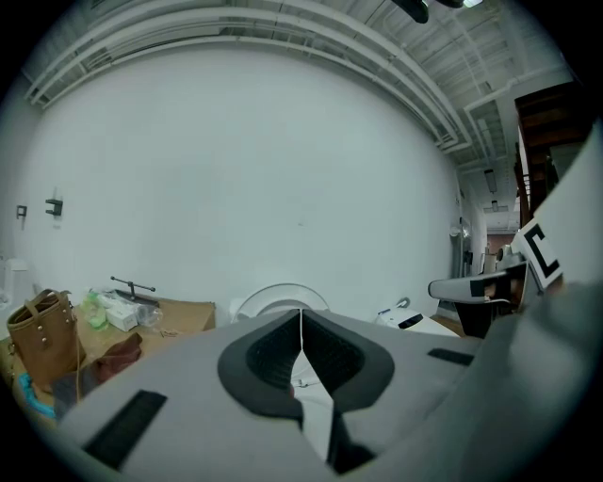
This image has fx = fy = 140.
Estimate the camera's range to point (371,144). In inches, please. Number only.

33.9

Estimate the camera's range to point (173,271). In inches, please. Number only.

19.8

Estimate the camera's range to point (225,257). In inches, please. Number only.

22.9

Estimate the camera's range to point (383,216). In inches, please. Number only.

34.4

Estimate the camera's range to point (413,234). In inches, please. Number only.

39.2

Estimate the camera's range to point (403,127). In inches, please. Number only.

40.5

